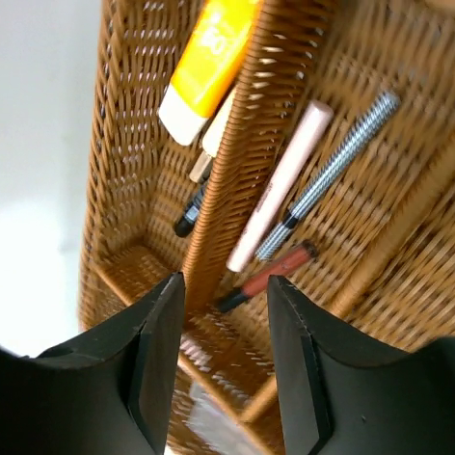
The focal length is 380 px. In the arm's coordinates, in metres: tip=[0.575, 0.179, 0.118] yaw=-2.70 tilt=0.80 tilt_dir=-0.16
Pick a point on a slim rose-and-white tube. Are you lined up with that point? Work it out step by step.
Slim rose-and-white tube: pixel (317, 115)
Where the gripper would land if lowered straight down: (340, 209)
Error right in the picture ≈ -0.011 m
Error up in the picture ≈ 0.053 m
Picture right, in the arm's axes = (cos(yaw), sin(yaw)) = (cos(-2.70), sin(-2.70)) = (-0.904, -0.427)
Picture up, in the arm's axes = (-sin(yaw), cos(yaw)) = (0.427, -0.904)
Move = error right × picture right + error up × picture up = -0.011 × (-0.904, -0.427) + 0.053 × (0.427, -0.904) = (0.033, -0.043) m
New position = tip + move = (0.575, 0.179) + (0.033, -0.043) = (0.608, 0.136) m
Length of the move = √(0.033² + (-0.043)²) = 0.054 m
Lined up (within 0.02 m)? 0.054 ≥ 0.02, so no
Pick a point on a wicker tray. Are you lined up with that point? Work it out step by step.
Wicker tray: pixel (424, 231)
Where the gripper would land if lowered straight down: (340, 209)
Error right in the picture ≈ 0.046 m
Error up in the picture ≈ -0.001 m
Picture right, in the arm's axes = (cos(yaw), sin(yaw)) = (cos(-2.70), sin(-2.70)) = (-0.904, -0.427)
Picture up, in the arm's axes = (-sin(yaw), cos(yaw)) = (0.427, -0.904)
Move = error right × picture right + error up × picture up = 0.046 × (-0.904, -0.427) + (-0.001) × (0.427, -0.904) = (-0.042, -0.019) m
New position = tip + move = (0.575, 0.179) + (-0.042, -0.019) = (0.533, 0.160) m
Length of the move = √((-0.042)² + (-0.019)²) = 0.046 m
Lined up (within 0.02 m)? 0.046 ≥ 0.02, so no
